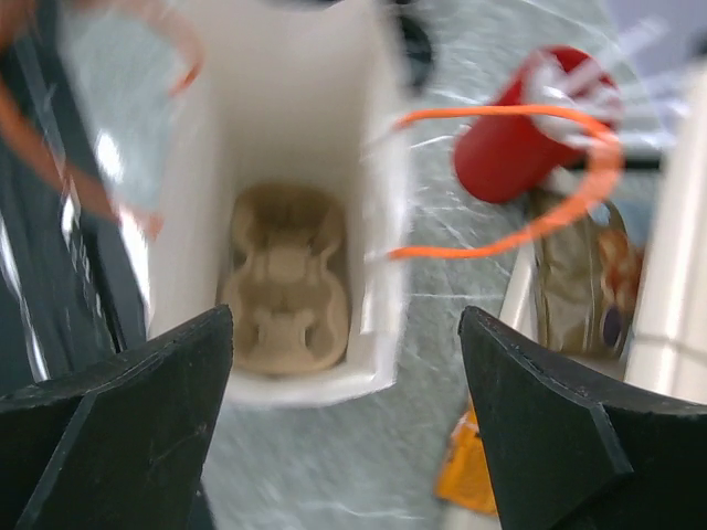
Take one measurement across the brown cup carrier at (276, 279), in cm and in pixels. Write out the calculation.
Real size ≈ 10.9 cm
Opposite edges: (224, 279), (347, 279)
Size in the image = 347 − 224 = 123 px
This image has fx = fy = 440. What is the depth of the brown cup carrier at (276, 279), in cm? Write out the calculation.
Distance = focal length × real size ÷ size in the image = 440 × 10.9 ÷ 123 = 39.0 cm
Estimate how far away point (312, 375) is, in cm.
33.3
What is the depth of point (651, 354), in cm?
28.3
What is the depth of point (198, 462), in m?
0.119
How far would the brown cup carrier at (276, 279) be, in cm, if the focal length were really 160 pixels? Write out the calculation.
Distance = focal length × real size ÷ size in the image = 160 × 10.9 ÷ 123 = 14.2 cm
